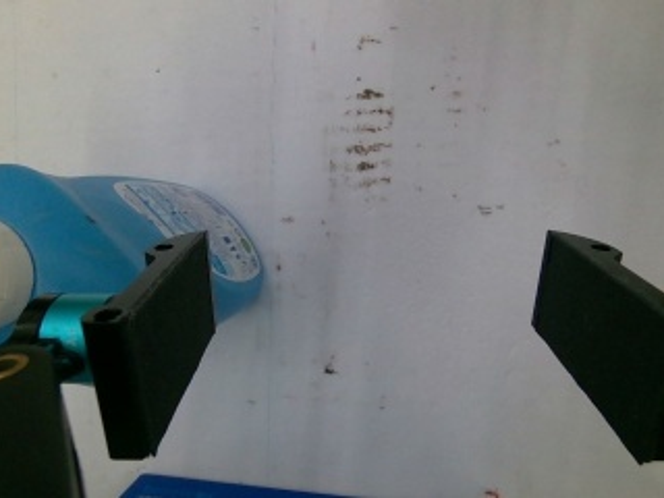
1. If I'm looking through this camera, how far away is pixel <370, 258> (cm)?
About 29.3 centimetres from the camera.
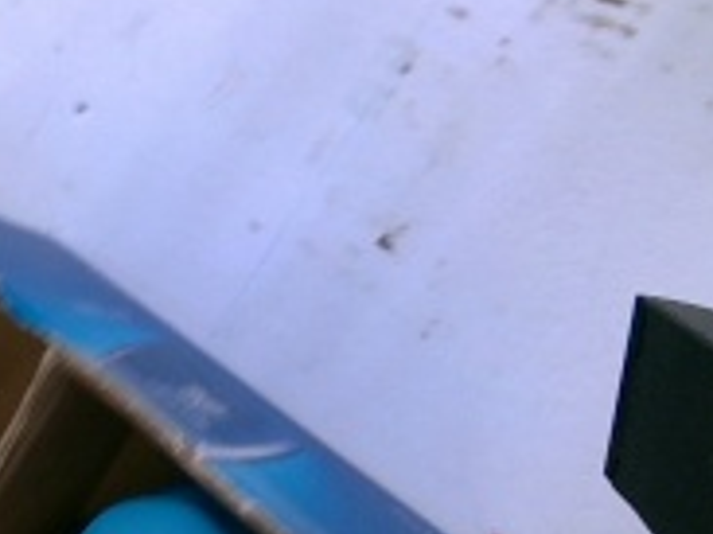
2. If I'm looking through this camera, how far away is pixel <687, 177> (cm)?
About 36.9 centimetres from the camera.
